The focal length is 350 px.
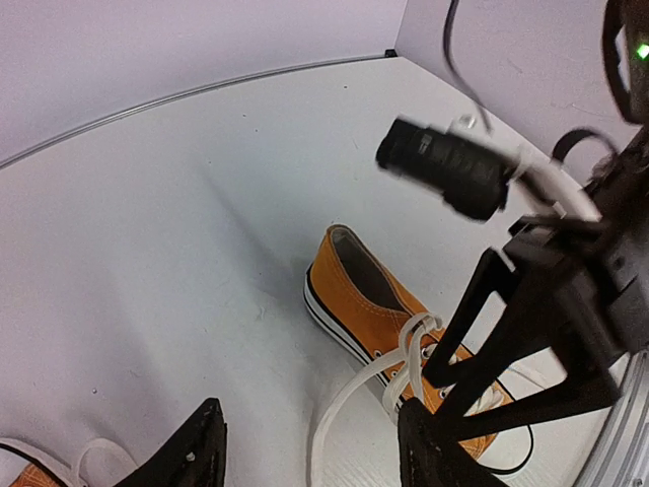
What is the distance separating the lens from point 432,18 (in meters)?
0.664

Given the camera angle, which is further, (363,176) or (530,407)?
(363,176)

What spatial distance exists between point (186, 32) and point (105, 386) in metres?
0.511

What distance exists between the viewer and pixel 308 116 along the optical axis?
494 mm

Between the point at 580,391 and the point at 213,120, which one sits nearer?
the point at 580,391

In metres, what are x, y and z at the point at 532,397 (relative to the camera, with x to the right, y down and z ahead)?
(0.090, 0.066, 0.113)

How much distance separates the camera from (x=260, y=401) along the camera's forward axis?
0.794ft

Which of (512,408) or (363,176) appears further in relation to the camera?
(363,176)

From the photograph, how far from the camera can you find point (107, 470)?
183 mm

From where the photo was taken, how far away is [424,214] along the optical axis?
1.294 feet

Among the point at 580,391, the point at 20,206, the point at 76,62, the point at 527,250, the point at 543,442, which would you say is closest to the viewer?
the point at 580,391

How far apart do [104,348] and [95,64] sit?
0.417 m

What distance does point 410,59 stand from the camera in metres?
0.773

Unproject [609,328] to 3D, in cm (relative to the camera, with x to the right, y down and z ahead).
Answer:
(10.2, 3.2, 8.6)

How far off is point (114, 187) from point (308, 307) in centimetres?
26.9

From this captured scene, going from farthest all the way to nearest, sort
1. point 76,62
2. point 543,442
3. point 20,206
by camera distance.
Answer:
point 76,62 > point 20,206 > point 543,442

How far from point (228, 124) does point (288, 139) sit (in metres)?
0.090

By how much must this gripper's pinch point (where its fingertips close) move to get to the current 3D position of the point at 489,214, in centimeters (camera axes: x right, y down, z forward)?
(7.0, -6.1, 3.4)

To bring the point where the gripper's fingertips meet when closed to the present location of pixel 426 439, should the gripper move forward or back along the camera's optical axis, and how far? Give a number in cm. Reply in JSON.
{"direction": "back", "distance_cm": 2.5}

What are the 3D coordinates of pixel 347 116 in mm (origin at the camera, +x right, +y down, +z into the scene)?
(48, -186, 509)

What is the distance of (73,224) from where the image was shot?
315mm

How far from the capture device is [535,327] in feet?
0.322

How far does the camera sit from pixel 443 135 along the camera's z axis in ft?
0.412

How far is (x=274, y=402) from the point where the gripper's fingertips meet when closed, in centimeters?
17.0

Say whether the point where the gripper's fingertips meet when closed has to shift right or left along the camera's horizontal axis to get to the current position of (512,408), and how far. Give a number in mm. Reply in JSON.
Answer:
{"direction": "right", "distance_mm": 80}

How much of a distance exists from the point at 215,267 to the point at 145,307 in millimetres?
76

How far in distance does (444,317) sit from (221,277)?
21.3 cm
